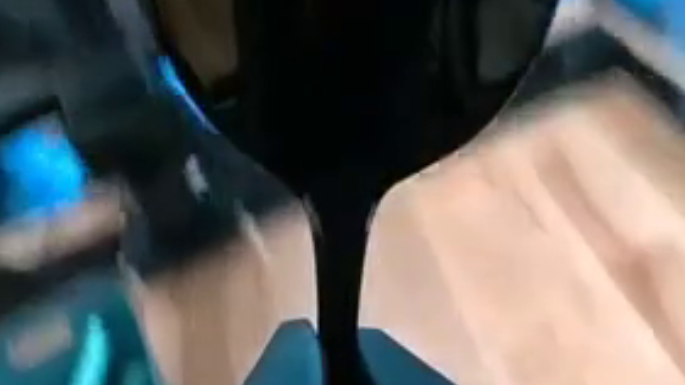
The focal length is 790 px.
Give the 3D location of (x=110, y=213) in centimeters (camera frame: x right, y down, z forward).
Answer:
(-22.9, 2.1, 76.1)

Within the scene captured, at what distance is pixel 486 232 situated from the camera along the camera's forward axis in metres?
0.54

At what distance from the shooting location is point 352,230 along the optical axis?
0.10 metres

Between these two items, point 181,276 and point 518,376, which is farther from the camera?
point 181,276

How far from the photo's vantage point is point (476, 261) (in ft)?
1.71

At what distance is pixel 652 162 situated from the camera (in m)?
0.54

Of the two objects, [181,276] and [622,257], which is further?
[181,276]

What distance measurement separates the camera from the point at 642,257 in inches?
18.70

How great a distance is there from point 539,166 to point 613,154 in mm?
49

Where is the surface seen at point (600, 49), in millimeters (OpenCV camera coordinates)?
(201, -111, 640)

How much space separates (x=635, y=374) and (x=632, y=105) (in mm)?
254

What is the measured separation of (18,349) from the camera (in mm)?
509

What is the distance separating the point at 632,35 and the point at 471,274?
0.848 ft

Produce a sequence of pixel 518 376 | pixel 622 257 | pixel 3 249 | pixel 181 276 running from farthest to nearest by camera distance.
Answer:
pixel 3 249, pixel 181 276, pixel 622 257, pixel 518 376

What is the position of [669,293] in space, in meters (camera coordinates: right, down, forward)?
(0.177, 0.056, 0.444)

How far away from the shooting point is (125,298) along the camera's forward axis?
51.0 cm

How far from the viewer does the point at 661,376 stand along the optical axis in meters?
0.40

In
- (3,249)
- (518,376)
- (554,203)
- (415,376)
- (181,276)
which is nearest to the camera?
(415,376)

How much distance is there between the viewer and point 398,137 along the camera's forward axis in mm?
94

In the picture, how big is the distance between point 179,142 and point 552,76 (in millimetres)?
300

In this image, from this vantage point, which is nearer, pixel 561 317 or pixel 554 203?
pixel 561 317

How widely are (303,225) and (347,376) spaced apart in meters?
0.54

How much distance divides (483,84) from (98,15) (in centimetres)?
29.2
